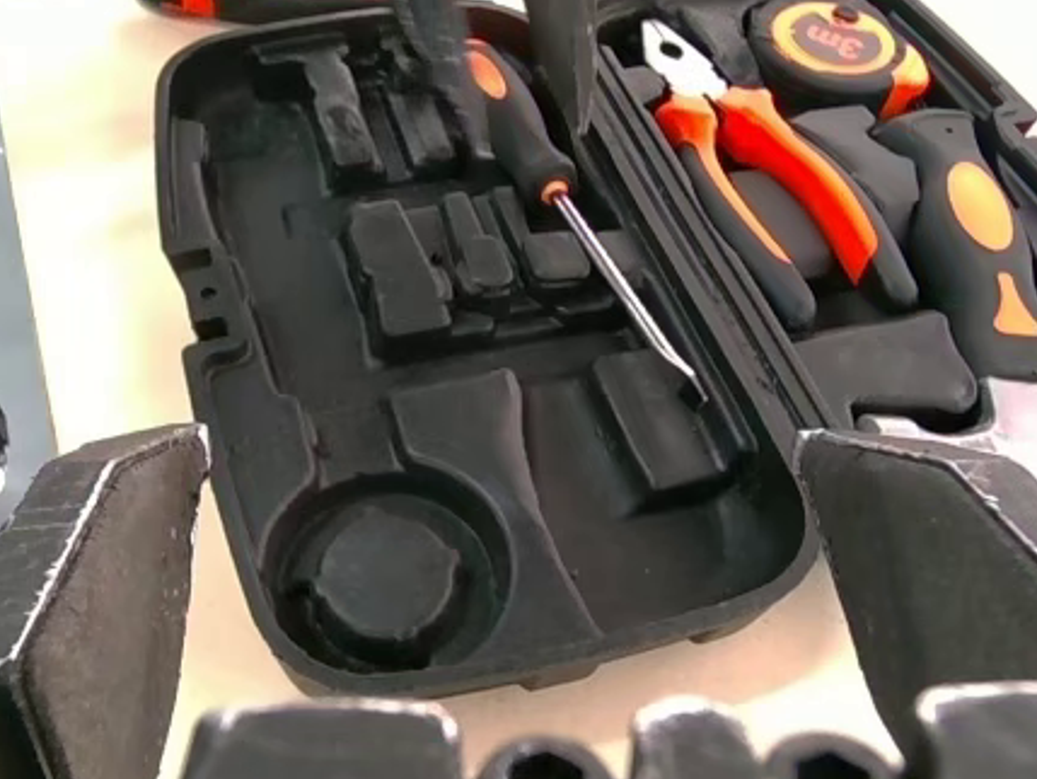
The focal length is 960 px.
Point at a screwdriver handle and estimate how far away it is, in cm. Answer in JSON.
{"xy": [970, 250], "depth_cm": 28.4}
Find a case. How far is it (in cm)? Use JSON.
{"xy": [477, 492], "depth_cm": 23.7}
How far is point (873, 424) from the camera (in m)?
0.254
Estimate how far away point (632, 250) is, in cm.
28.6
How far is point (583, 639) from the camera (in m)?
0.213
